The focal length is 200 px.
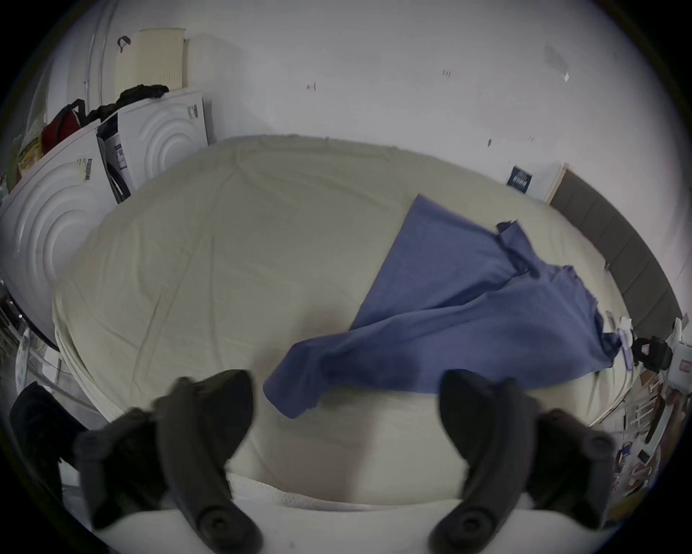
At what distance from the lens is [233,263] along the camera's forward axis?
0.264 meters

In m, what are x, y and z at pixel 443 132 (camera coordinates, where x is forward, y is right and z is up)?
(0.831, 0.516, 0.770)

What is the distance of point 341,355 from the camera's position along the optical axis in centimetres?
18.6

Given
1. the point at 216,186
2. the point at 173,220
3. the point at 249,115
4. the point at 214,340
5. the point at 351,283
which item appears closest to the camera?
the point at 214,340

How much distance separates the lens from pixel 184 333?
187 millimetres

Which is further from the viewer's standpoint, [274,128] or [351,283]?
[274,128]

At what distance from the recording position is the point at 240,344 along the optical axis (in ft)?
0.635

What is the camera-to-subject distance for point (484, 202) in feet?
1.816

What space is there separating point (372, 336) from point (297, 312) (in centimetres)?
8.9

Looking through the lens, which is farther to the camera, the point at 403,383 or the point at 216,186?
the point at 216,186

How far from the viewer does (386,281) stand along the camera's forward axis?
10.69 inches

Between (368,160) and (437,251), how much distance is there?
1.580 ft

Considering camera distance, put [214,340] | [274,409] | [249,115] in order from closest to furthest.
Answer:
1. [274,409]
2. [214,340]
3. [249,115]

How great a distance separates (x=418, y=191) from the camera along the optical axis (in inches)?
19.55

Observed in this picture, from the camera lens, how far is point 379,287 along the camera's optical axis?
0.868 ft

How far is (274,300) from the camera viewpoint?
235 millimetres

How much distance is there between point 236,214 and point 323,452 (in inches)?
15.30

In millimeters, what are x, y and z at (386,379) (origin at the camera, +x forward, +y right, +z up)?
(178, 38, -97)

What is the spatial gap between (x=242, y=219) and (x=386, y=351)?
0.322 meters

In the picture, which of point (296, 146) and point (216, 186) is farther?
point (296, 146)

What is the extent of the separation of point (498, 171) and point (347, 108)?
94.3cm

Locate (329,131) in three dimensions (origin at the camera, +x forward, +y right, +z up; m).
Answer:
(0.910, -0.086, 0.781)

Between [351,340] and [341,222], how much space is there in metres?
0.225
